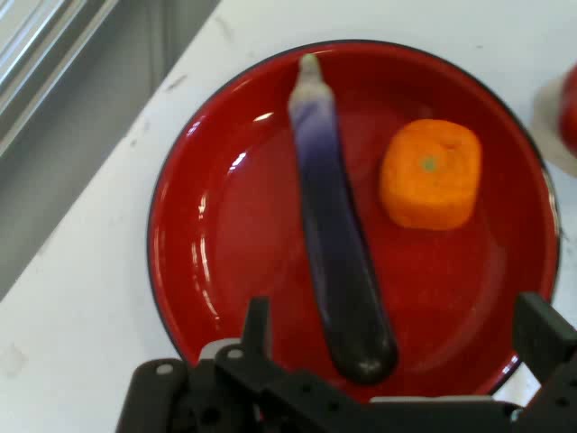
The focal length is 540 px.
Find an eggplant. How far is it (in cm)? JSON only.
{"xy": [335, 262], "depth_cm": 31.4}
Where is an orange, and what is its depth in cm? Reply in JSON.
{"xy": [429, 174], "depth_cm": 30.9}
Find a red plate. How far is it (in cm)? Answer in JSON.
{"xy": [208, 235], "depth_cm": 37.4}
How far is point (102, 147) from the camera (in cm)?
47.6
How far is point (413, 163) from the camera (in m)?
0.312
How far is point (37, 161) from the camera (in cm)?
45.8
